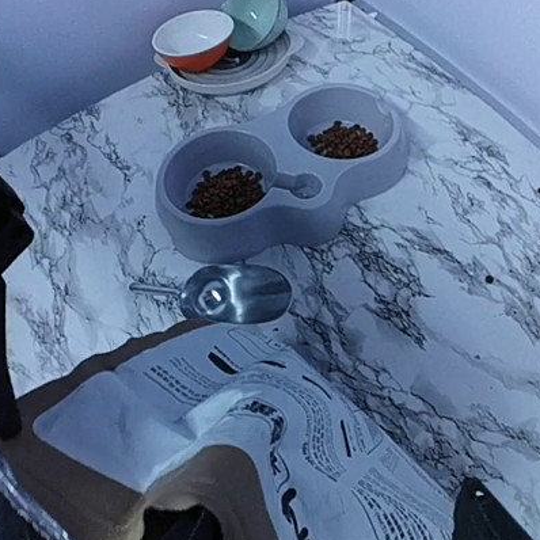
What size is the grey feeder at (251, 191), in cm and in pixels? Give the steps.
True size ~ 28.1 cm
Edge pixels: (166, 226), (404, 131)
Size in the image = sqrt((404 - 166)**2 + (226 - 131)**2) = 256 px
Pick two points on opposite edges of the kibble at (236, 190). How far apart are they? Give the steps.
True size ~ 8.0 cm
Edge pixels: (191, 198), (261, 186)
Size in the image = sqrt((261 - 191)**2 + (198 - 186)**2) = 71 px
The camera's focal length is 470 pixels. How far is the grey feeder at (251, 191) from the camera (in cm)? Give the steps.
Distance = focal length * true size / size in the image = 470 * 28.1 / 256 = 51.6 cm
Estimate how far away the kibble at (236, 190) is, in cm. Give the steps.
Distance = focal length * true size / size in the image = 470 * 8.0 / 71 = 53.0 cm
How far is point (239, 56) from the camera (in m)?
0.62
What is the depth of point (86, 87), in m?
0.62
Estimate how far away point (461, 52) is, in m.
0.65
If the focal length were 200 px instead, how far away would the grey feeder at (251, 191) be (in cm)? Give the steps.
Distance = focal length * true size / size in the image = 200 * 28.1 / 256 = 22.0 cm
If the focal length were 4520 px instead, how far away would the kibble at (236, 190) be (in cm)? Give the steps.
Distance = focal length * true size / size in the image = 4520 * 8.0 / 71 = 509.3 cm
